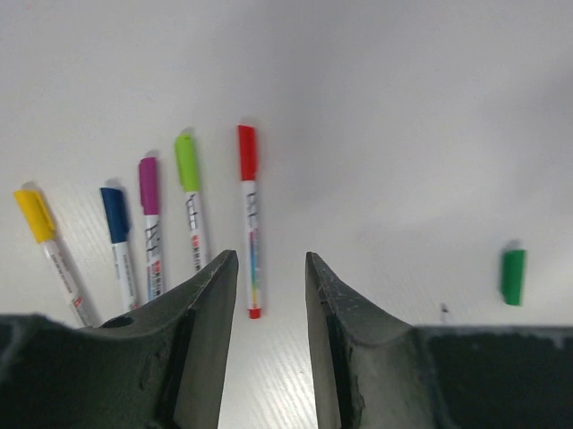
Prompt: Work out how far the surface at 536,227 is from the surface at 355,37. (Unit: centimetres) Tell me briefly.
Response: About 20 centimeters apart.

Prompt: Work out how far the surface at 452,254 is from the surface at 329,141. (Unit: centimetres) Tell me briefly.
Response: About 13 centimeters apart.

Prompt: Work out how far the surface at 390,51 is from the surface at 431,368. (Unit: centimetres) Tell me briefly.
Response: About 28 centimeters apart.

